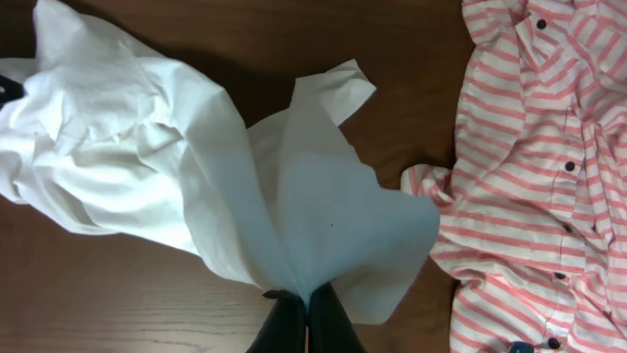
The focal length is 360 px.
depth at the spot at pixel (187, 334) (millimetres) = 405
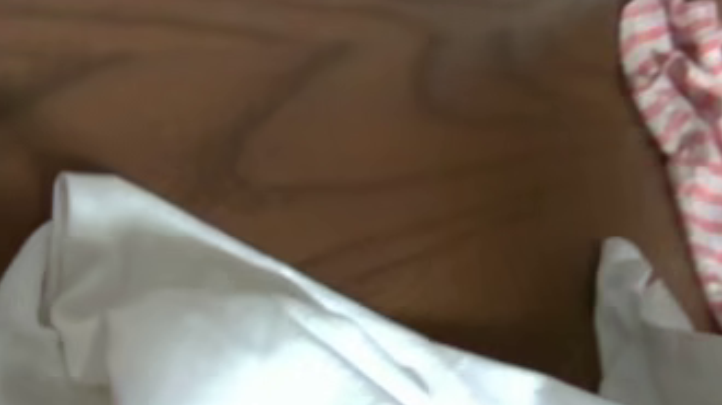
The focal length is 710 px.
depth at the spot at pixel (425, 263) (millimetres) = 284
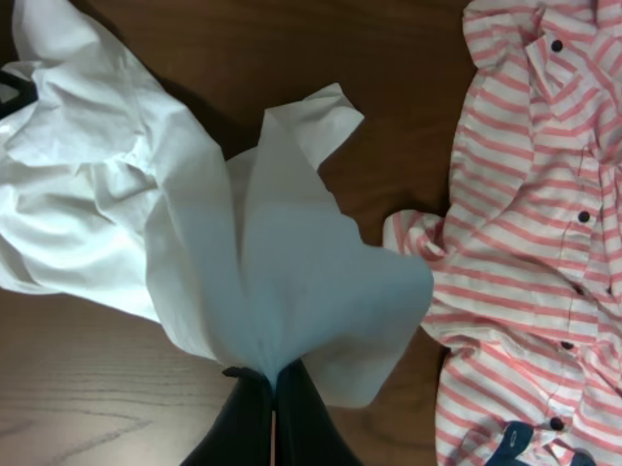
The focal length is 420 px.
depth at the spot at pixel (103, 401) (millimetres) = 388
